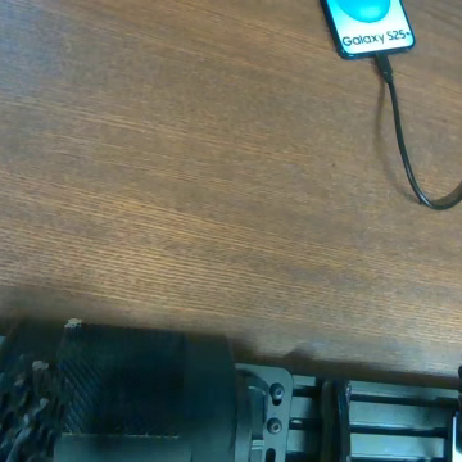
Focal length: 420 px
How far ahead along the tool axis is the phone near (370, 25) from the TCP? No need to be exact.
13 in
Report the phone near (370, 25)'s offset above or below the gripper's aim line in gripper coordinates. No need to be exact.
up 3 in
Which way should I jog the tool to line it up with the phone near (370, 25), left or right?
right
